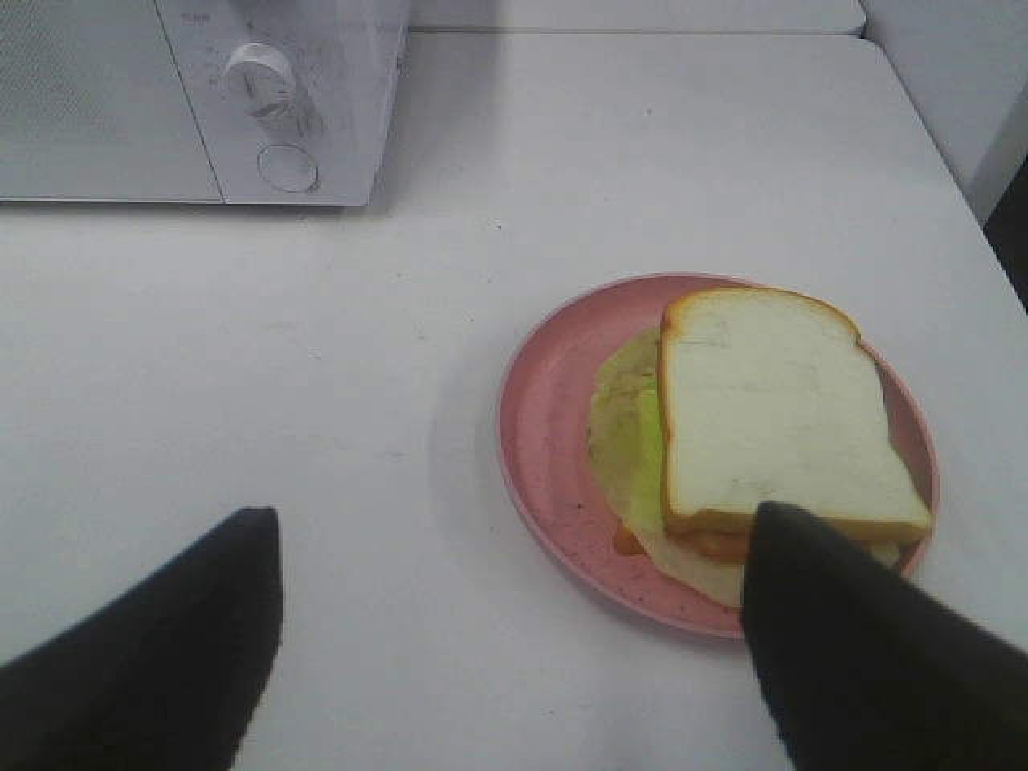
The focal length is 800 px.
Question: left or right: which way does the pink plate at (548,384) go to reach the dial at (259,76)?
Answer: left

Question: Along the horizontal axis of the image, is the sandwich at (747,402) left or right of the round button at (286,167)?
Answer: right

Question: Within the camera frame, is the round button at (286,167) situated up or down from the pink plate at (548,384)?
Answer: up

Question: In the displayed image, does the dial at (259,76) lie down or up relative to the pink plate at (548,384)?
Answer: up

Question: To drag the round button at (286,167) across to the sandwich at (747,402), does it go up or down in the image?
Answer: down

